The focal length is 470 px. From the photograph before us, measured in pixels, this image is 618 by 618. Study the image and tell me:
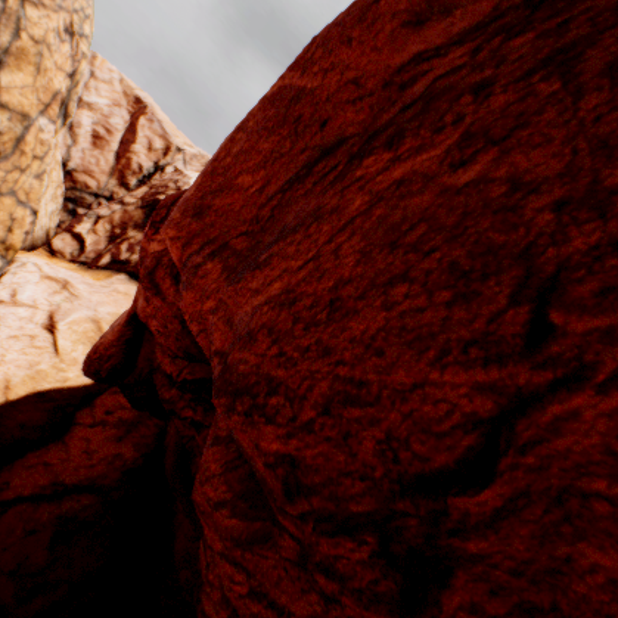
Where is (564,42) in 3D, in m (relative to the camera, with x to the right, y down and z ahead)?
(2.18, -2.28, 3.86)

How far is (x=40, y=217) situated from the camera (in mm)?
32095

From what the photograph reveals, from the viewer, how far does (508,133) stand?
3610 millimetres

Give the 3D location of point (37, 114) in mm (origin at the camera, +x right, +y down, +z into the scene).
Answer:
(-11885, -8605, 21298)

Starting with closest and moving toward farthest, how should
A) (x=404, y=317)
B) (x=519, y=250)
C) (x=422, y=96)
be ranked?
(x=519, y=250) → (x=404, y=317) → (x=422, y=96)

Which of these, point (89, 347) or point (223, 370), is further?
point (89, 347)

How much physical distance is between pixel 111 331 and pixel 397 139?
12025 millimetres

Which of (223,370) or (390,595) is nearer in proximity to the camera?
(390,595)

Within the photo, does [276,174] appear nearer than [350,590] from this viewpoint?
No

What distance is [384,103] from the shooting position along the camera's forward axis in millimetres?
4659

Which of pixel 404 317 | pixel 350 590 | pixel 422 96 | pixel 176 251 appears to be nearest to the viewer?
pixel 404 317

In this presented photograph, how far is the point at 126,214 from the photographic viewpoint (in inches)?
1144

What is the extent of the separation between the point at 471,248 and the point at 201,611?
17.3 ft

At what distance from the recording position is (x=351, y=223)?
414 cm

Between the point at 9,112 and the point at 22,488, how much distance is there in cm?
1497

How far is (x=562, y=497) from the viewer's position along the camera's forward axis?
9.37 feet

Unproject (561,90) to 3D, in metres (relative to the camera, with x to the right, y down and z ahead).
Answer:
(1.98, -1.72, 3.57)

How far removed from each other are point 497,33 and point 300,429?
13.2 ft

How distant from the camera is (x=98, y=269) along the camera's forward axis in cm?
2630

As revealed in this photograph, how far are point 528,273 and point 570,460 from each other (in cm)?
120

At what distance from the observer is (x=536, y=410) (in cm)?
292

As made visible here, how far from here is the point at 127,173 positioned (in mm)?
36799

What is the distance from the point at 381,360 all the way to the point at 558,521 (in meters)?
1.51
